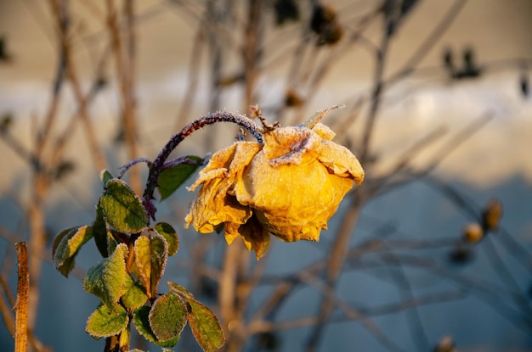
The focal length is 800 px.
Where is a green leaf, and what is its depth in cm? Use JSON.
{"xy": [157, 260], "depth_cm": 30.1}
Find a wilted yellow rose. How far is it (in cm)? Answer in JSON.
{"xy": [274, 187], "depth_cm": 29.1}
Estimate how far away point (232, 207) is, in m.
0.30
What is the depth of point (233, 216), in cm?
30.5
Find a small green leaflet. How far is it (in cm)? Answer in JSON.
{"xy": [108, 277], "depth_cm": 28.7}
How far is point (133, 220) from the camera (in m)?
0.30
